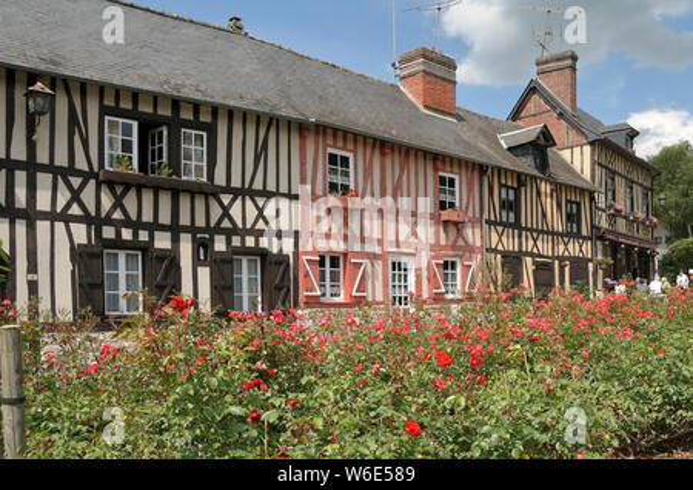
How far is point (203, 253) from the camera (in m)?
9.25
